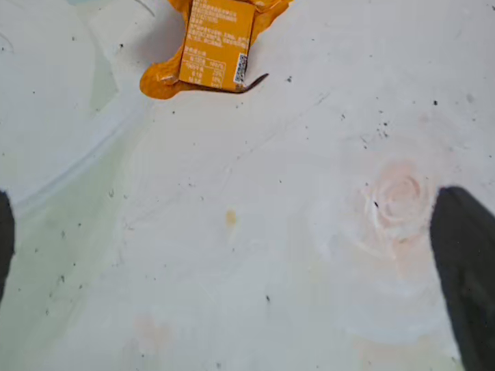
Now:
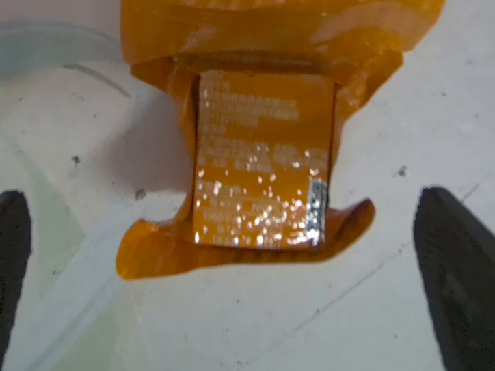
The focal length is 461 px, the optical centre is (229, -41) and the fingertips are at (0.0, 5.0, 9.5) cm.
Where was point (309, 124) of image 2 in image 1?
[241, 25]
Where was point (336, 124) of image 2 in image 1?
[254, 29]
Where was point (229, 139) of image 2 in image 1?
[203, 27]
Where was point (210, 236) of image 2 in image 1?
[187, 77]
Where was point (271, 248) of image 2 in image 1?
[216, 87]
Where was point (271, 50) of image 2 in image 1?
out of view
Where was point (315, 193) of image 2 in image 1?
[240, 60]
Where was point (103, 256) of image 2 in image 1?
[126, 101]
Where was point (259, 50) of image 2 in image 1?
out of view
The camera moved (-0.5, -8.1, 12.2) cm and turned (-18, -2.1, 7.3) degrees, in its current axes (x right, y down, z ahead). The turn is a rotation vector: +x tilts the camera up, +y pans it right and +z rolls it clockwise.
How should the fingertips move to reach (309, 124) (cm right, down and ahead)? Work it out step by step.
Same point in image 1: (241, 25)
Lens distortion: small
Corrected for the turn = (241, 25) rotated by (18, 2.1, -7.3) degrees = (257, -124)
Parallax in y = -124 − 124 = -248 px
Pixels from centre = -124 − (-41) = -83 px
Depth = (focal length × move down − pixels from centre × move ahead) ÷ parallax = (461 × (-8.1) − (-83) × 12.2) ÷ (-248) = (-3734.1 − (-1012.6)) ÷ (-248) = -2721.5 ÷ (-248) = 11.0 cm
Right of the camera ≈ 1.9 cm
Down from the camera ≈ 3.7 cm
From the fingertips = (right, down, depth) − fingertips = (1.9, 3.7, 11.0) − (0.0, 5.0, 9.5) = (1.9, -1.3, 1.5) cm
If I closed now, would that point be between the fingertips? no
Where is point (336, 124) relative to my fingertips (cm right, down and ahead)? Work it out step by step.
Same point in image 1: (254, 29)
Lens distortion: small
Corrected for the turn = (254, 29) rotated by (18, 2.1, -7.3) degrees = (271, -122)
Parallax in y = -122 − 124 = -246 px
Pixels from centre = -122 − (-41) = -81 px
Depth = (focal length × move down − pixels from centre × move ahead) ÷ parallax = (461 × (-8.1) − (-81) × 12.2) ÷ (-246) = (-3734.1 − (-988.2)) ÷ (-246) = -2745.9 ÷ (-246) = 11.2 cm
Right of the camera ≈ 2.6 cm
Down from the camera ≈ 3.7 cm
From the fingertips = (right, down, depth) − fingertips = (2.6, 3.7, 11.2) − (0.0, 5.0, 9.5) = (2.6, -1.3, 1.7) cm
If I closed now, would that point be between the fingertips? no
